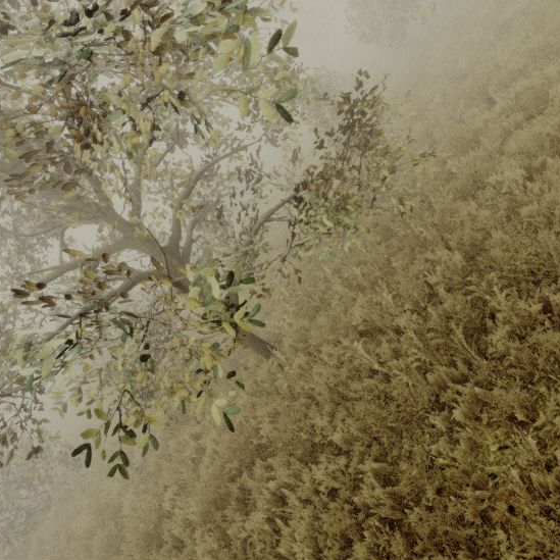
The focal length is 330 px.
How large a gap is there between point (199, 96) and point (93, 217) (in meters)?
2.64

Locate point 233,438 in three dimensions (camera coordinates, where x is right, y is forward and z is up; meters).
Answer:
(-0.81, 5.55, -2.69)

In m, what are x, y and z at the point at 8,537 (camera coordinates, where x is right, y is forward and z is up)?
(-9.24, 10.89, -8.74)

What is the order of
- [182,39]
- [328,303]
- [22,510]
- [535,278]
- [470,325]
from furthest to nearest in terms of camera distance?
[22,510]
[328,303]
[470,325]
[535,278]
[182,39]

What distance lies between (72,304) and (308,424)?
6310 millimetres

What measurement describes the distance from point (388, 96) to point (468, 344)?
1198 centimetres

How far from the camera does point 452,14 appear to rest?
37.9 ft

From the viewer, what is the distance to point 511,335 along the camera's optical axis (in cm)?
358

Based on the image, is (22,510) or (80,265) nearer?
(80,265)

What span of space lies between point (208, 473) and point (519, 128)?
26.6 ft

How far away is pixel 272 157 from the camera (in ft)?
80.9

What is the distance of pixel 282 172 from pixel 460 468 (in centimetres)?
1645

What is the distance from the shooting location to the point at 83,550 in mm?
7659

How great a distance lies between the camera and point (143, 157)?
4110 mm

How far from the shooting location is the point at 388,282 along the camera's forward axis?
533 centimetres

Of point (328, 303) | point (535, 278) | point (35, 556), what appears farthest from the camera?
point (35, 556)

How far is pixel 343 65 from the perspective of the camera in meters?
27.5

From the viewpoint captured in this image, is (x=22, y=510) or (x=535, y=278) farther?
(x=22, y=510)

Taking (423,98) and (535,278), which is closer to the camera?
(535,278)

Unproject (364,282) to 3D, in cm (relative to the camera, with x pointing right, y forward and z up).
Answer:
(150, 587, -3)

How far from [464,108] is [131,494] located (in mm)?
11243

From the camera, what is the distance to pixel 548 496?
9.08ft

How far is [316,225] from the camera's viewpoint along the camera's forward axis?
171 inches
